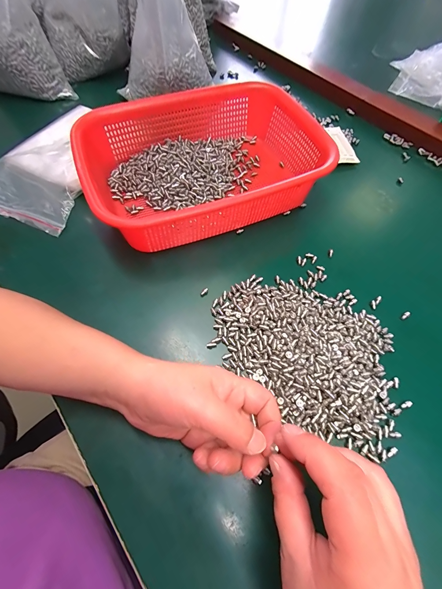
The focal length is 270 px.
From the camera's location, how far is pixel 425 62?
523 mm

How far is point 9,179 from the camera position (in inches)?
14.64

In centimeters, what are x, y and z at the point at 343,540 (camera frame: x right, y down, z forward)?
(5.7, 11.5, 12.5)

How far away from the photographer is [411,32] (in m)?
0.83

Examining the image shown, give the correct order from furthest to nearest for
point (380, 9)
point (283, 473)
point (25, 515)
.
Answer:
point (380, 9)
point (25, 515)
point (283, 473)

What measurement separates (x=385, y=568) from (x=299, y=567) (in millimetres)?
47

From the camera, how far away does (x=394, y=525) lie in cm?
14.1

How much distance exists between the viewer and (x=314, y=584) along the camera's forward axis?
0.14 m

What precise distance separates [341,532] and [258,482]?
0.10 meters

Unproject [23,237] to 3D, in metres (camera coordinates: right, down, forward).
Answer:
(-0.241, -0.070, 0.326)

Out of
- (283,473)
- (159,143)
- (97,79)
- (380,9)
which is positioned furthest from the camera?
(380,9)

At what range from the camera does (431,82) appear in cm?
49.7

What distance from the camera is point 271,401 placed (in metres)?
0.21

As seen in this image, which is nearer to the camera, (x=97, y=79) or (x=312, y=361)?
(x=312, y=361)

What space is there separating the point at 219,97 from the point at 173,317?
1.093 feet

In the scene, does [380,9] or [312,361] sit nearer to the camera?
[312,361]

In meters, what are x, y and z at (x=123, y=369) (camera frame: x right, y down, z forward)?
(-0.072, 0.056, 0.198)

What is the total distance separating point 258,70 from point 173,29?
0.22 meters

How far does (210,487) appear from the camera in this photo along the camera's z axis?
8.58 inches

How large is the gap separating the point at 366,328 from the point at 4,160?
516 millimetres

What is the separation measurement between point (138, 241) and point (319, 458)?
250 mm

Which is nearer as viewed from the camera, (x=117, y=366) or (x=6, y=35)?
(x=117, y=366)

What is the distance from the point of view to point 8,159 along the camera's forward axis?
0.38m
